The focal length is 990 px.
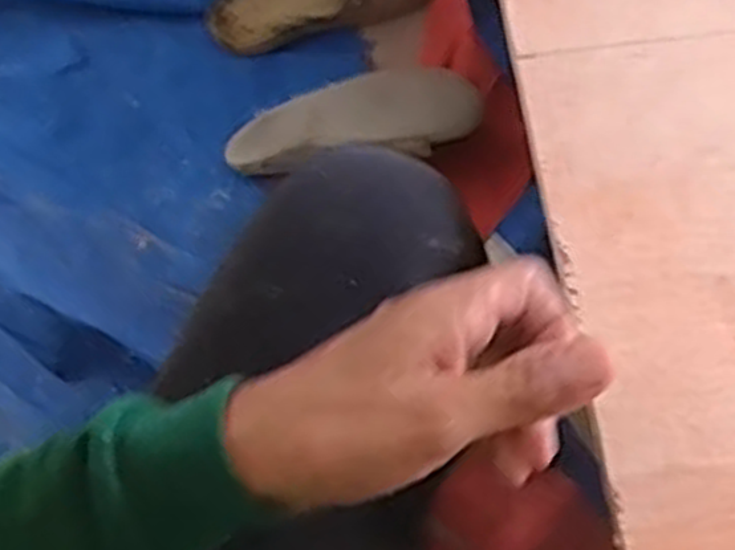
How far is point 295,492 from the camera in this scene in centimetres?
36.8

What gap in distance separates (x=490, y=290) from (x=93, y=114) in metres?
0.80

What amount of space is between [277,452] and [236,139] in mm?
710

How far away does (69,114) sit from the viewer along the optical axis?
3.584ft

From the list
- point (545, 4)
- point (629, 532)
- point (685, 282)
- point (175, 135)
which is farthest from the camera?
point (175, 135)

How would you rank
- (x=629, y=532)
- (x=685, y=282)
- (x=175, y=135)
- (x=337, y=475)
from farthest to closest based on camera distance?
1. (x=175, y=135)
2. (x=685, y=282)
3. (x=629, y=532)
4. (x=337, y=475)

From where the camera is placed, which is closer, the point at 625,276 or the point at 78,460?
the point at 78,460

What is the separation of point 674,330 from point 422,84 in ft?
1.87

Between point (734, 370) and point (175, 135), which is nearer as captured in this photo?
point (734, 370)

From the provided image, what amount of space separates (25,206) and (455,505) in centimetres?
54.0

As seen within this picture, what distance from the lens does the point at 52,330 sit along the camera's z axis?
957mm

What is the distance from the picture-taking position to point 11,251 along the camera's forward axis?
3.211 feet

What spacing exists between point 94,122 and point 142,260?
0.19 meters

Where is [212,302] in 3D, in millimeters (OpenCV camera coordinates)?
(-80, 14, 516)

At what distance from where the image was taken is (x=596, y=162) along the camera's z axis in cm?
49.1

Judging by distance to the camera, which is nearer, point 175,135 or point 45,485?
point 45,485

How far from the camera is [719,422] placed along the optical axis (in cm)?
43.8

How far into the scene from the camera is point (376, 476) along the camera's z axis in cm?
36.1

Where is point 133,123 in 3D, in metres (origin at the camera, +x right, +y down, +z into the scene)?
(-0.255, -0.165, 1.078)

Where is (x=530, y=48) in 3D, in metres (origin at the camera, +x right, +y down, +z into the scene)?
(0.085, -0.118, 0.517)

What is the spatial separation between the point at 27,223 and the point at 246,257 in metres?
0.58

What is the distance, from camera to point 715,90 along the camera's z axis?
0.51 metres

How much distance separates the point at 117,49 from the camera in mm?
1123
